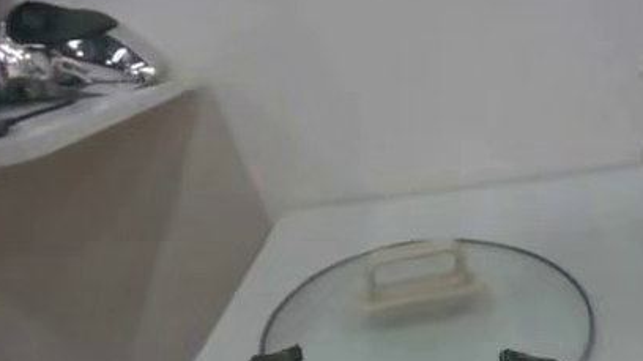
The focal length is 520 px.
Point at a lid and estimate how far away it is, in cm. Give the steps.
Pixel: (402, 320)
Edge pixels: (268, 323), (593, 323)
Span in the image = 593 - 268 = 325 px
Actual span ≈ 28.1 cm
Depth = focal length × actual span / span in the image = 520 × 28.1 / 325 = 45.0 cm
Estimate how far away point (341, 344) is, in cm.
43.4
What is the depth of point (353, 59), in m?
0.653
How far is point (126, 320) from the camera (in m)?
0.845
